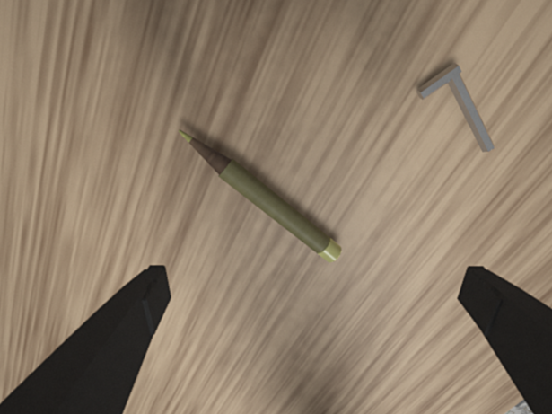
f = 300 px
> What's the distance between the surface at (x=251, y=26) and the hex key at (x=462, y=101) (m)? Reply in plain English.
The Euclidean distance from the surface at (x=251, y=26) to the hex key at (x=462, y=101) measures 0.118 m.
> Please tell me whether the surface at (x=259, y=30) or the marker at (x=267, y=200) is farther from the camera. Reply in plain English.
Between the marker at (x=267, y=200) and the surface at (x=259, y=30), the one that lies farther from the camera is the marker at (x=267, y=200).
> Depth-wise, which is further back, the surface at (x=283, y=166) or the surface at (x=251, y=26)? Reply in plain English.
Comparing how far the surface at (x=283, y=166) and the surface at (x=251, y=26) are from the camera, the farther is the surface at (x=283, y=166).
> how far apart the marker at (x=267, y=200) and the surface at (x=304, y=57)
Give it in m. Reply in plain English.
The estimated distance from the surface at (x=304, y=57) to the marker at (x=267, y=200) is 0.081 m.
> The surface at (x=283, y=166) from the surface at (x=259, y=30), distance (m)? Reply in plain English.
The actual distance between the surface at (x=283, y=166) and the surface at (x=259, y=30) is close to 0.073 m.
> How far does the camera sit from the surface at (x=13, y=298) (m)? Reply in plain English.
The surface at (x=13, y=298) has a depth from the camera of 0.237 m.
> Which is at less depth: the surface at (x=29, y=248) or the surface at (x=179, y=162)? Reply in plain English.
Between the surface at (x=179, y=162) and the surface at (x=29, y=248), the nearer to the camera turns out to be the surface at (x=179, y=162).
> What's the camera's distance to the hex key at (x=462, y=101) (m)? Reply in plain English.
The hex key at (x=462, y=101) sits 0.162 m from the camera.
